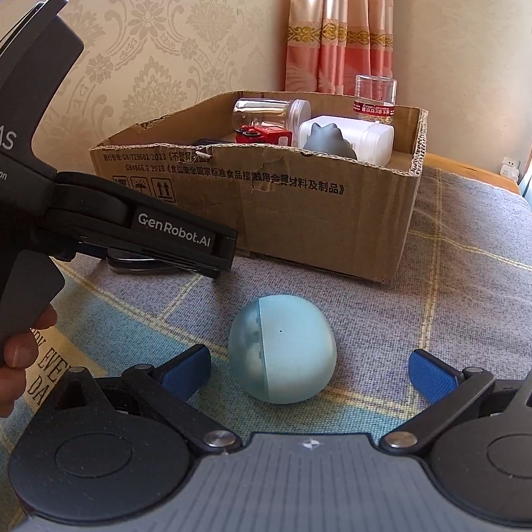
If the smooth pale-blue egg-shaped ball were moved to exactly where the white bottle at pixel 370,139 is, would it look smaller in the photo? Yes.
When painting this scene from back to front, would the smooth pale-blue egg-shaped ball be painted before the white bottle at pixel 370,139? No.
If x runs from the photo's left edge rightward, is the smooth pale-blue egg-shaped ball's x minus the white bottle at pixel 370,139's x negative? Yes.
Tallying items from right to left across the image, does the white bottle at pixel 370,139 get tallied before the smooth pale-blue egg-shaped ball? Yes.
